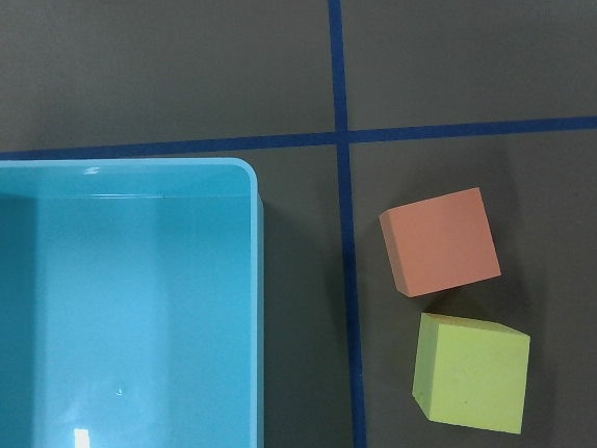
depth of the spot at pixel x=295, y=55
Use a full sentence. The estimated depth of the spot at pixel x=295, y=55 from the camera is 39.3 cm.
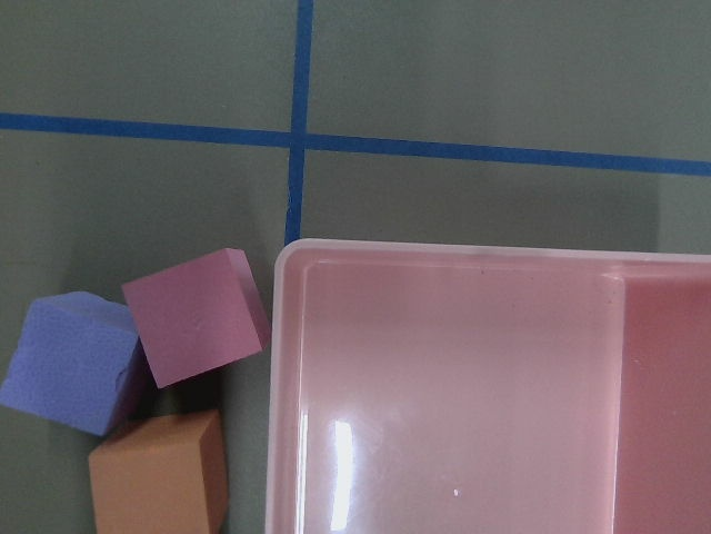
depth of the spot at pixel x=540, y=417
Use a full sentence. The estimated depth of the spot at pixel x=540, y=417 from the camera is 35.5 cm.
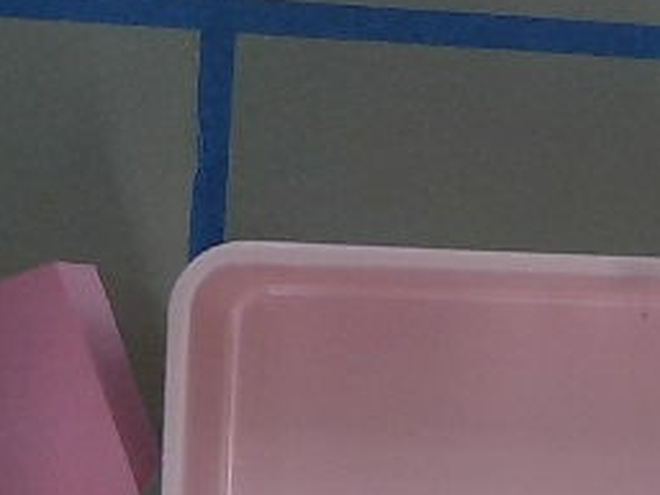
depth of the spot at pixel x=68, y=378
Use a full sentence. The estimated depth of the spot at pixel x=68, y=378 from the camera is 28.3 cm.
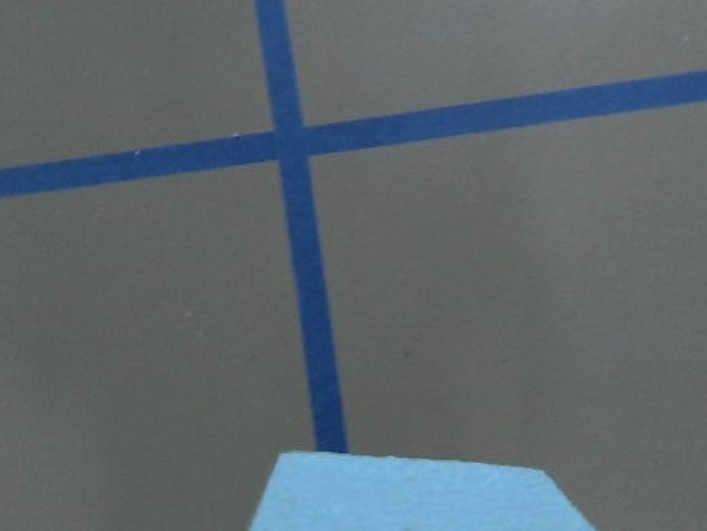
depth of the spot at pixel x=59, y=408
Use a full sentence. The estimated depth of the spot at pixel x=59, y=408 from the camera is 24.0 cm.
